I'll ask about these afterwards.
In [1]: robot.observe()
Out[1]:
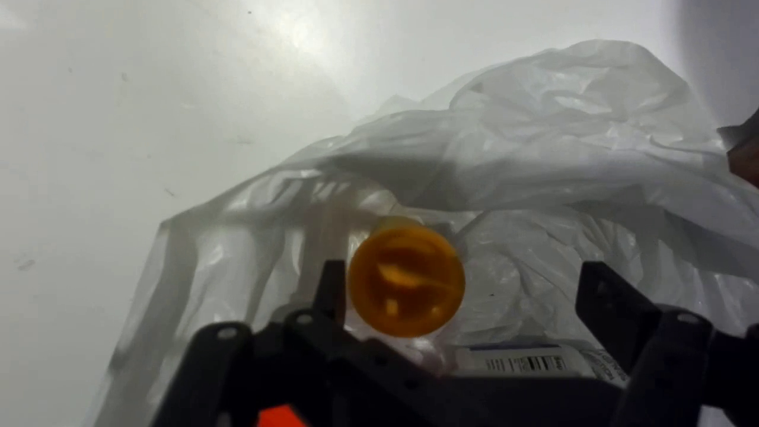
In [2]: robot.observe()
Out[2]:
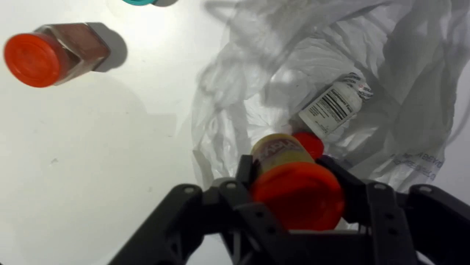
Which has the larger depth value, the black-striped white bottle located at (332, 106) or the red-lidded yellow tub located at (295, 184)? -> black-striped white bottle
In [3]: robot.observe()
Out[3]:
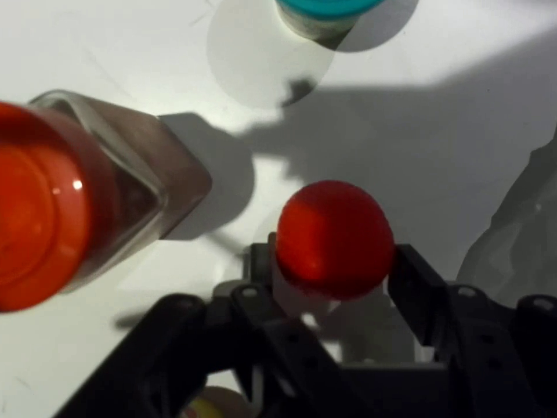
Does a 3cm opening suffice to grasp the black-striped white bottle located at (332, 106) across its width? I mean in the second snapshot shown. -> no
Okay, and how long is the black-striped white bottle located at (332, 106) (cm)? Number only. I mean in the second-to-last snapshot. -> 8.4
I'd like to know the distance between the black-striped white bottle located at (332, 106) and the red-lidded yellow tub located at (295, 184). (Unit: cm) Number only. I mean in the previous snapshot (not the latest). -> 22.3
